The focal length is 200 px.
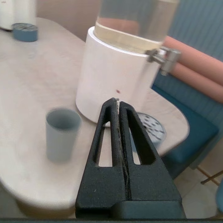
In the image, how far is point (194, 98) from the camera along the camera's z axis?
1.491m

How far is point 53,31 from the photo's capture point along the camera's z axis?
1.230 meters

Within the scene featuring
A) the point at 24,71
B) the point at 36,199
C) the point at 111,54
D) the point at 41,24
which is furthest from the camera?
the point at 41,24

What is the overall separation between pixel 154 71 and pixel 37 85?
0.437m

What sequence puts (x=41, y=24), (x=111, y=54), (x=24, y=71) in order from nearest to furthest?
(x=111, y=54) → (x=24, y=71) → (x=41, y=24)

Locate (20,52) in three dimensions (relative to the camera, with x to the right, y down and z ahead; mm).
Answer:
(-427, -277, 918)

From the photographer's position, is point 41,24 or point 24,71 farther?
point 41,24

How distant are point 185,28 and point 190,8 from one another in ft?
0.374

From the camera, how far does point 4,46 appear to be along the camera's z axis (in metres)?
0.933

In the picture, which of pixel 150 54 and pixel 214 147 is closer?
pixel 150 54

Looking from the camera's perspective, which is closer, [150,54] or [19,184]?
[19,184]

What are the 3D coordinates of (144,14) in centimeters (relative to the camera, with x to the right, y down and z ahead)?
(7.0, -20.8, 44.3)

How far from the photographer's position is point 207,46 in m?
1.331

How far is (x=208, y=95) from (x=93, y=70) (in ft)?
3.651

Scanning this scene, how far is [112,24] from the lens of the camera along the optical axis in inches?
18.42

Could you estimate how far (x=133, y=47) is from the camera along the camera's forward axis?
1.578ft

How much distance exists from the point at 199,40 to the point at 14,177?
53.13 inches

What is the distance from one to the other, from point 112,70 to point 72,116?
152mm

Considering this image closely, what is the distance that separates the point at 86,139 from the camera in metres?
0.579

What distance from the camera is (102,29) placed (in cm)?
49.2

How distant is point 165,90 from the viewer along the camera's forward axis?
1.611 metres

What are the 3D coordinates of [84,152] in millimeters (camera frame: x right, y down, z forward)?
(-73, 110, 533)

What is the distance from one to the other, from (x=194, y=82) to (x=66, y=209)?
1271 mm
